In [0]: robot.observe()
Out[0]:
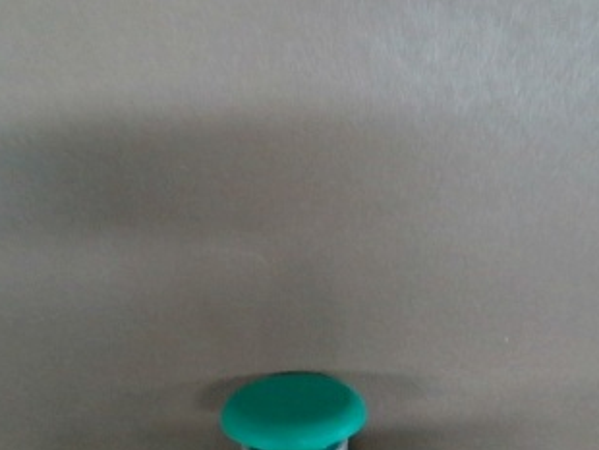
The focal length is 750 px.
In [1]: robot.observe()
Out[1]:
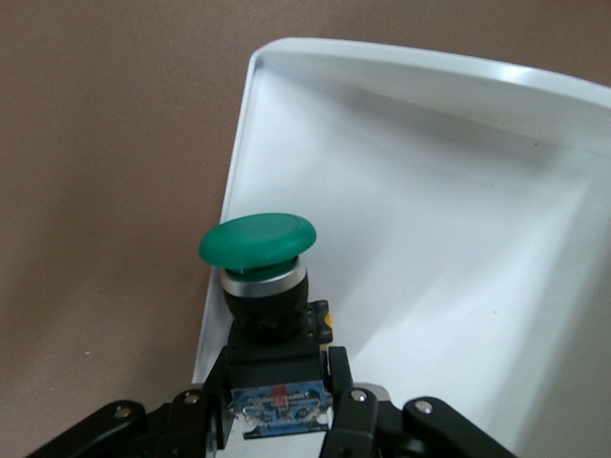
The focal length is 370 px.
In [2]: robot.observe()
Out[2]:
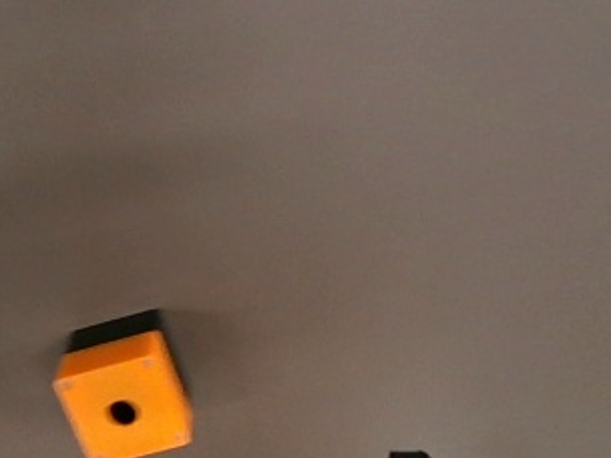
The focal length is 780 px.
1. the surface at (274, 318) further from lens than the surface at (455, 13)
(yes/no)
Yes
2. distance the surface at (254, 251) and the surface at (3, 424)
approx 249 mm
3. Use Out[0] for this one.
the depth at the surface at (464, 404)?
The surface at (464, 404) sits about 211 mm away.
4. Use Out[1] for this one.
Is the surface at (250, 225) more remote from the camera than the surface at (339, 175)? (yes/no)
No
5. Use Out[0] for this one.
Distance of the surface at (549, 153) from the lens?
Estimated at 199 mm.
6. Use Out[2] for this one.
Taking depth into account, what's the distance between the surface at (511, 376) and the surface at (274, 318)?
About 192 mm.
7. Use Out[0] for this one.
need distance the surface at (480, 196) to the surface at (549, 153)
It's about 22 mm.
